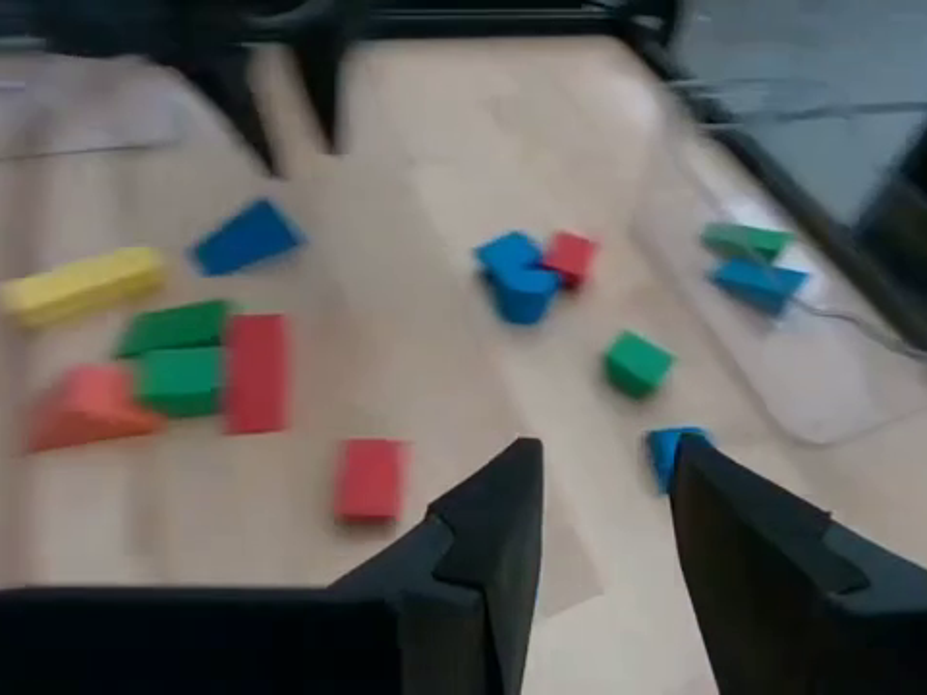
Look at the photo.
Tell me the name of whichever is farther from the gripper's fingertips, the red block at (255,346) or the tiny red cube at (570,253). the tiny red cube
Is the small green block at (178,373) to the left of the tool center point of the end effector? yes
Within the camera frame, is the tiny red cube at (570,253) situated up or down from the small green block at (178,373)? up
